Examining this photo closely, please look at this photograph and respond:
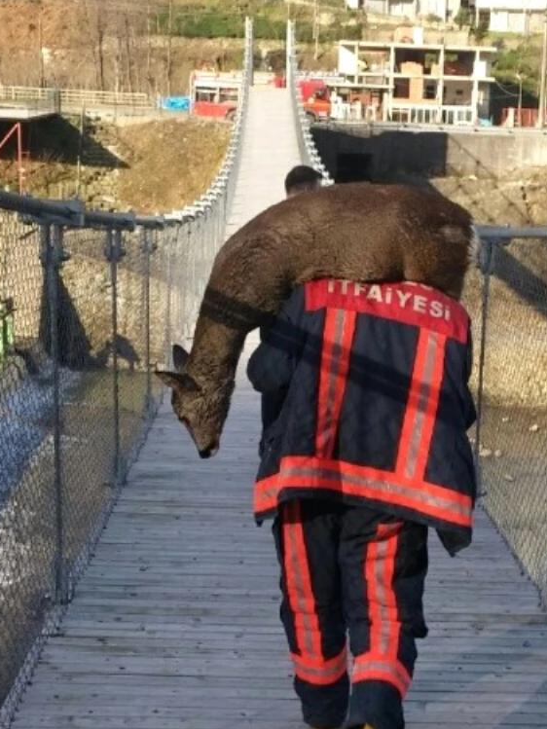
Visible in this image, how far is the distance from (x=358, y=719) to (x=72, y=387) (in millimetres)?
12109

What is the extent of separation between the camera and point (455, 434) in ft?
8.00

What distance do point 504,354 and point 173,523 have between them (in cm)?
1363

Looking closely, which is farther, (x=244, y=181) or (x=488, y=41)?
(x=488, y=41)

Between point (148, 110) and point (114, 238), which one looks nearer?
point (114, 238)

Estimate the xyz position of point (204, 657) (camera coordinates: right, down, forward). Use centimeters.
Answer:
(-21, 91, 343)

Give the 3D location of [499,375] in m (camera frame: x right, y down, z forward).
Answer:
(3.57, 0.17, 17.39)

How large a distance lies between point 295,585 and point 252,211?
12029mm

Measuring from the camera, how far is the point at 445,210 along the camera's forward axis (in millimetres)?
2554

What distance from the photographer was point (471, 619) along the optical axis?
3.77 meters

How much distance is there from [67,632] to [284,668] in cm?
74

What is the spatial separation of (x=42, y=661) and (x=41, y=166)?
2720 cm

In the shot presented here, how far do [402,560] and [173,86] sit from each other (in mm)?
42762

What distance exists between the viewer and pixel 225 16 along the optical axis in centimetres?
4811

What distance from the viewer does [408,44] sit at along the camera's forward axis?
137 ft

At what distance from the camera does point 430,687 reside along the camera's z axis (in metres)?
3.26

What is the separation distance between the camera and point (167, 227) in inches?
286

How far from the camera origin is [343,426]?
2471 mm

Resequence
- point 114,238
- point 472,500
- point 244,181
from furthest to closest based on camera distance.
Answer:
point 244,181
point 114,238
point 472,500

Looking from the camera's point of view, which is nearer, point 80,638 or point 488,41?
point 80,638

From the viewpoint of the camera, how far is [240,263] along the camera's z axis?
2.61 metres

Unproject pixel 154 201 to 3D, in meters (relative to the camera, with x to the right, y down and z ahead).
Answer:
(-2.95, -4.03, 27.90)

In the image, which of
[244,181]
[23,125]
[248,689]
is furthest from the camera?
[23,125]
